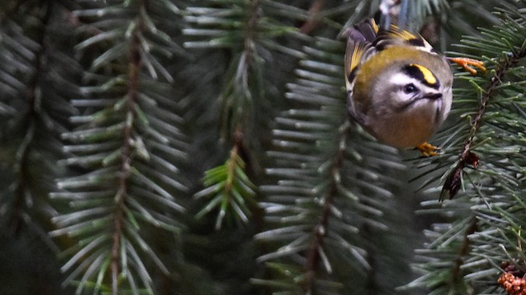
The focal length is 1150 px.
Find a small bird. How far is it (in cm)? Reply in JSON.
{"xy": [398, 85], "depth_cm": 50.3}
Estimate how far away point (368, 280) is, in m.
0.657
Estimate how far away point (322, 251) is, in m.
0.558
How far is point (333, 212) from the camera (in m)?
0.562
